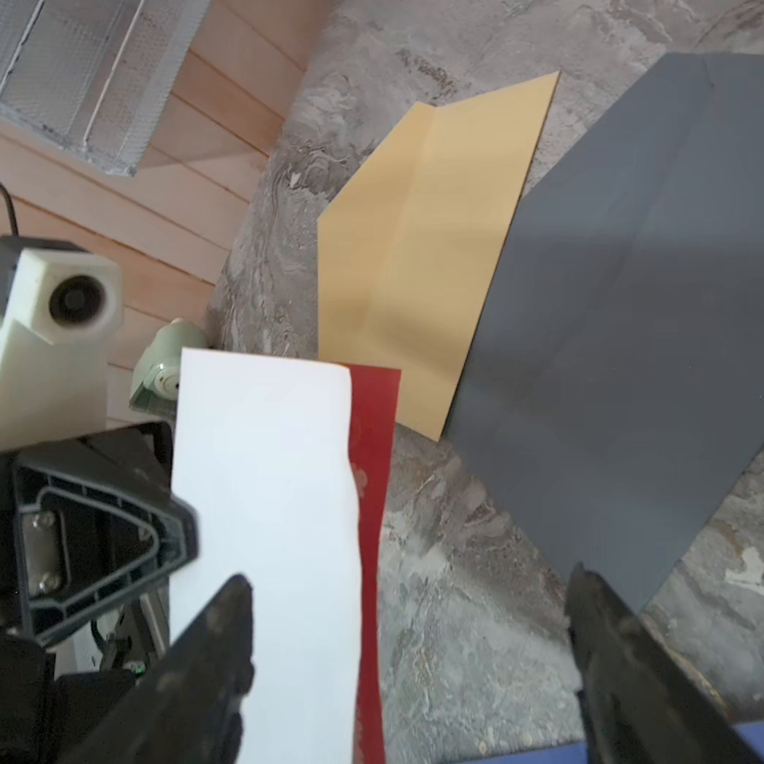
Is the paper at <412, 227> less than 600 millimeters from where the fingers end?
yes
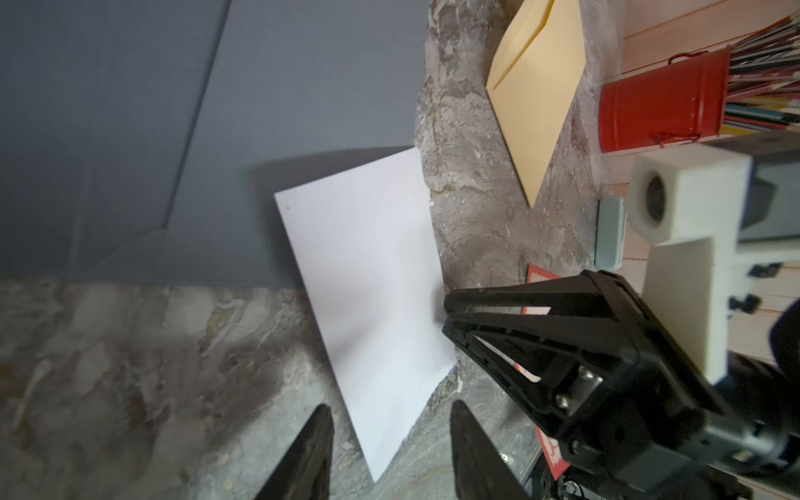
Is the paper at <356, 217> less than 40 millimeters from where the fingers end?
no
